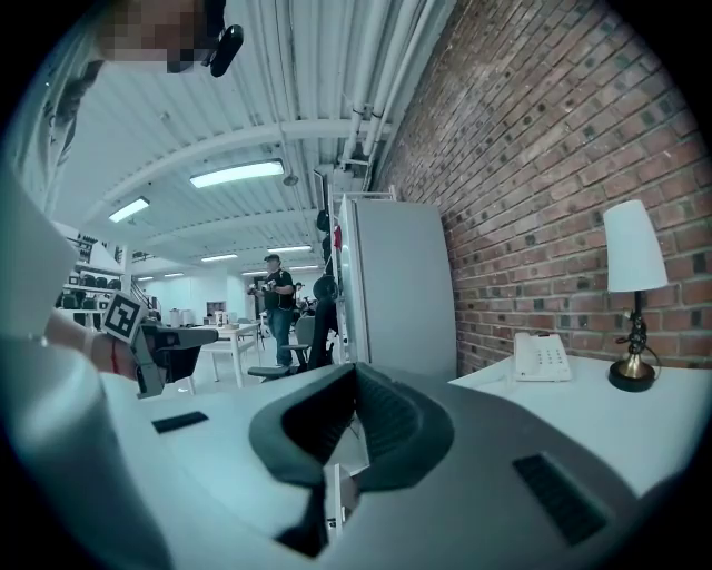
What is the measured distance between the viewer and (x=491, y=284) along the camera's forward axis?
0.631 meters

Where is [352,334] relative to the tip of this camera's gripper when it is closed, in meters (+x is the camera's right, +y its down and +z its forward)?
(-0.004, 0.212, 0.730)

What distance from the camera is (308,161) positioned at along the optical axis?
1972mm

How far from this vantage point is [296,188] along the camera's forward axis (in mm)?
2490

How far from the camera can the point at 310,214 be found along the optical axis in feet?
10.492

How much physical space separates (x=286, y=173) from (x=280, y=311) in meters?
1.788

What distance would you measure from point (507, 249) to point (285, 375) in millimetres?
1199

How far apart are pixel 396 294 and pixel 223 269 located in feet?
15.338

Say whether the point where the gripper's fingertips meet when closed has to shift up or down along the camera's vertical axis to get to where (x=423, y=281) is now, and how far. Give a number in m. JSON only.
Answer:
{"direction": "up", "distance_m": 0.061}

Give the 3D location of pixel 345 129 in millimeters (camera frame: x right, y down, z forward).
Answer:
(-91, -1576, 1372)

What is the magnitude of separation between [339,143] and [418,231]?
1.785m

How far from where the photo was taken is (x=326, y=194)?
2354 mm

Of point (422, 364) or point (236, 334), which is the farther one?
point (236, 334)

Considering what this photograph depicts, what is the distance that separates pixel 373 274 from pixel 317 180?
195.4 centimetres

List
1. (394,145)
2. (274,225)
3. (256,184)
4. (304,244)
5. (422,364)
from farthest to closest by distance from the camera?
1. (304,244)
2. (274,225)
3. (256,184)
4. (394,145)
5. (422,364)

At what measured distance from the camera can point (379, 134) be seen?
1243 mm

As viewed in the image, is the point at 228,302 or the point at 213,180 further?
the point at 228,302

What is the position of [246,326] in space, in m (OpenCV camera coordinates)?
(-1.230, 0.502, 1.692)

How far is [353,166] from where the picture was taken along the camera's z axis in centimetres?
180.6

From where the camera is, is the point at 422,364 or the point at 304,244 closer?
the point at 422,364

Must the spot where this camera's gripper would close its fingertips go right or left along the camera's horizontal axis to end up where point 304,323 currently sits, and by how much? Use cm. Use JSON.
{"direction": "left", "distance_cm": 63.1}

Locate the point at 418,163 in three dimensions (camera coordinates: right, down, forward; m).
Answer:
(0.481, -0.893, 1.051)

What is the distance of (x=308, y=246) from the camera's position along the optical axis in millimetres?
3878

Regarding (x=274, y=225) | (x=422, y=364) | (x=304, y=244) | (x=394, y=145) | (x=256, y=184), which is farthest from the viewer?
(x=304, y=244)

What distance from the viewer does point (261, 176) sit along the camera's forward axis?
6.820 ft

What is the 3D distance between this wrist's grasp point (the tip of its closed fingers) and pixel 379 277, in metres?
0.663

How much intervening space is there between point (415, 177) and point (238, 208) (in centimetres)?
323.5
